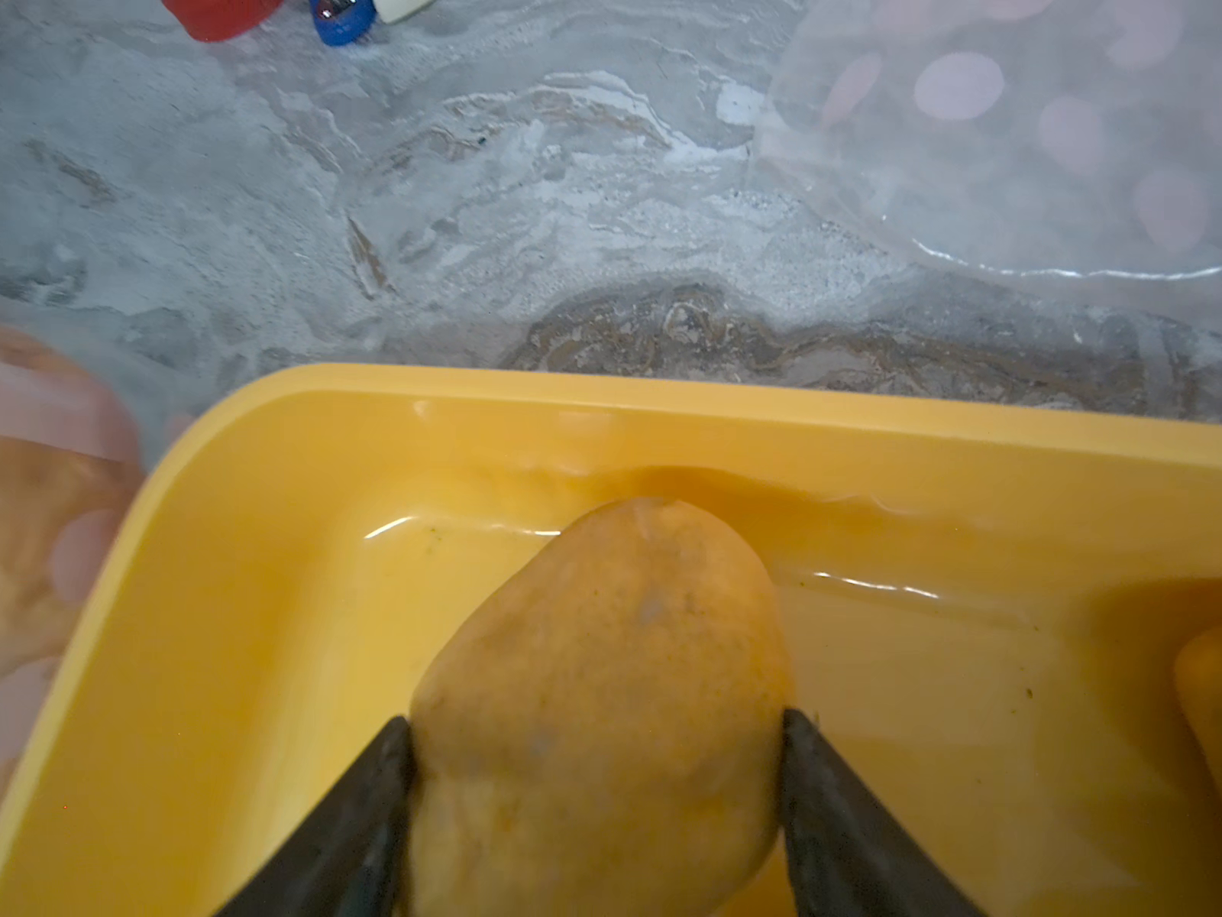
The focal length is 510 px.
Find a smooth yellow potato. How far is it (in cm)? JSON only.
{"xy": [603, 698], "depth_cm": 8.1}
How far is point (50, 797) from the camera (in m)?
0.118
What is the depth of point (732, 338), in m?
0.194
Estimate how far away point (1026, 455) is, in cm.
10.2
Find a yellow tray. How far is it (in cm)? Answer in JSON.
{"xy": [1000, 555], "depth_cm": 13.6}
